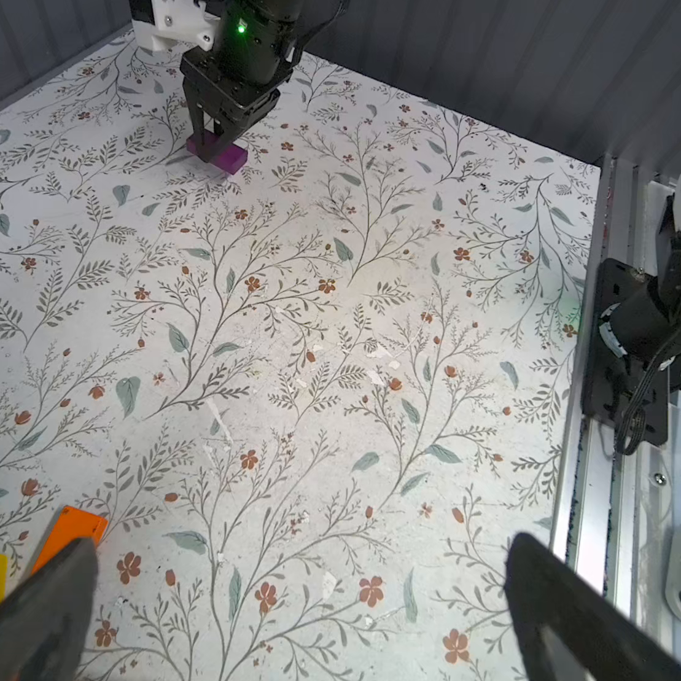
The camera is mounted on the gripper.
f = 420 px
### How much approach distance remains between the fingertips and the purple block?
The purple block is 412 millimetres ahead.

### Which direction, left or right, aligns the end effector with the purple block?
Looks like left.

